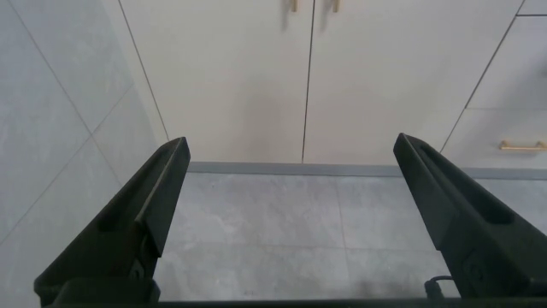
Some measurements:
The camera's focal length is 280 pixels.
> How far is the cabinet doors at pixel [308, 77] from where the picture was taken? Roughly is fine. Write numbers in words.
seventy centimetres
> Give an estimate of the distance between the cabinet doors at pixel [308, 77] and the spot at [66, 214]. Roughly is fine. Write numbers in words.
fifty-nine centimetres
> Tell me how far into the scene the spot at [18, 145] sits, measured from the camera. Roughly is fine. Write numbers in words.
thirty-nine centimetres
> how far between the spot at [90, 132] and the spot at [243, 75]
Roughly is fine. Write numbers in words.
thirty-six centimetres
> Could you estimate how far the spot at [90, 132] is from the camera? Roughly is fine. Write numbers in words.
fifty-four centimetres
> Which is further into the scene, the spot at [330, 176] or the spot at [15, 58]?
the spot at [330, 176]
